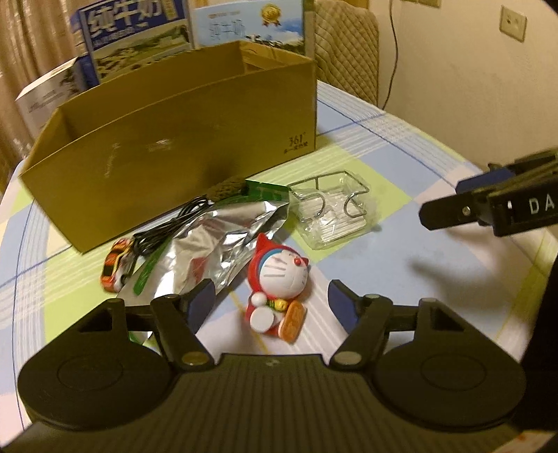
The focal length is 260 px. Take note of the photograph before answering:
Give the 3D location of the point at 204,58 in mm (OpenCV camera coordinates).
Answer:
(-112, -270, 361)

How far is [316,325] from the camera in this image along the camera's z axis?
191mm

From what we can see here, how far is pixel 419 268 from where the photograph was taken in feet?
0.702

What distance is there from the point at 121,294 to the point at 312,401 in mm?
207

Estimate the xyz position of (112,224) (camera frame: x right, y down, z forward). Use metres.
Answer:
(-0.178, 0.004, 0.252)

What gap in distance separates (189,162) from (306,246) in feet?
0.478

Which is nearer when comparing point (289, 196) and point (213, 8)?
point (289, 196)

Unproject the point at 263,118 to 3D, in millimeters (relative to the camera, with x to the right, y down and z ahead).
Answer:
(-10, -110, 266)

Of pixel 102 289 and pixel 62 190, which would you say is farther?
pixel 102 289

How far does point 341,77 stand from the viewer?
0.786 metres

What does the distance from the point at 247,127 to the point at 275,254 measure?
150 millimetres

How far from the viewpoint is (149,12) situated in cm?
32.7

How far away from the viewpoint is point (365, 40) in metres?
0.732

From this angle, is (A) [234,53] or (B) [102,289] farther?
(A) [234,53]

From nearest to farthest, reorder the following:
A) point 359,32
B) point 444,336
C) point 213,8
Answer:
point 444,336 → point 213,8 → point 359,32

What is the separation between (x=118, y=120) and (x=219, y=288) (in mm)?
170

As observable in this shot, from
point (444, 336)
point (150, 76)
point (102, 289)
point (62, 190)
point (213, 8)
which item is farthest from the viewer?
point (213, 8)

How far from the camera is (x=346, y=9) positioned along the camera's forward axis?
631 mm

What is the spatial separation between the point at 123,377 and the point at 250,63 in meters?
0.435

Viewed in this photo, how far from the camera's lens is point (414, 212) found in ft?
0.850

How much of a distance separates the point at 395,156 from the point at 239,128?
220mm

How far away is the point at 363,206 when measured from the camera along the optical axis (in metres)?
0.260

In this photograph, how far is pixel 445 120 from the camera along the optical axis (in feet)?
2.335
